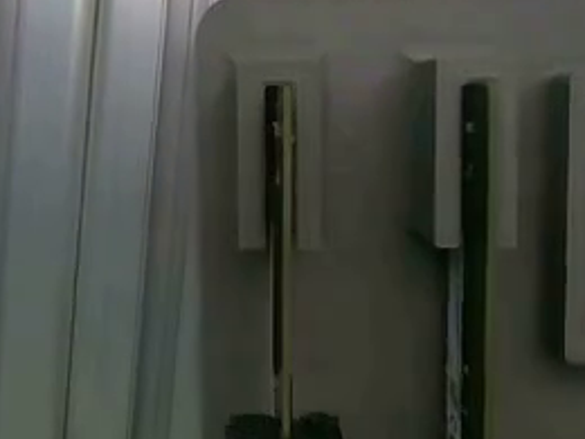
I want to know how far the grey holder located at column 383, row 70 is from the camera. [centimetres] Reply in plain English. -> Looks like 18.4 cm.
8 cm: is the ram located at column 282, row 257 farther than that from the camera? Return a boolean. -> true
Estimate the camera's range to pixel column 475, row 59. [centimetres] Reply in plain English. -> 16.5 cm.
